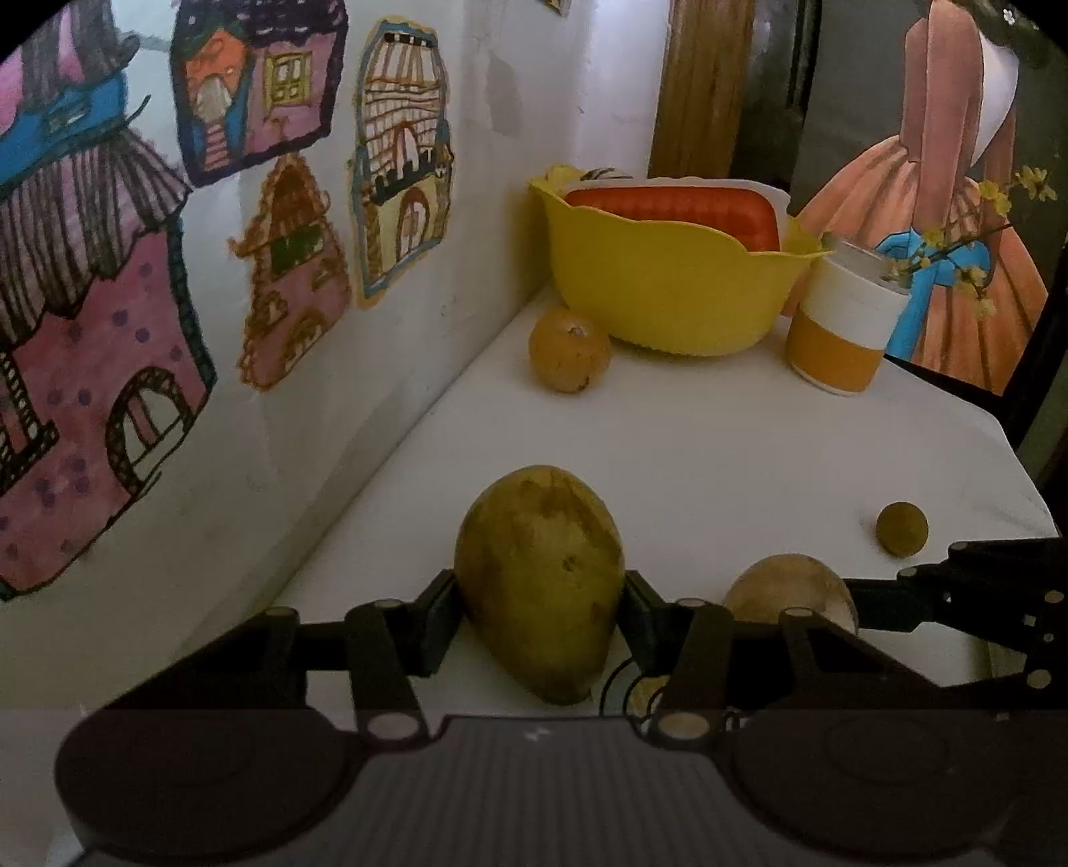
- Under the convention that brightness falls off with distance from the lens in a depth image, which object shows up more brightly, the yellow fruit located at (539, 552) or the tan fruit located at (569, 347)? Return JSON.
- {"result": "the yellow fruit"}
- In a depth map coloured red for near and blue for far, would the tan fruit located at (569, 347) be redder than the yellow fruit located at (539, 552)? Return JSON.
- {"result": "no"}
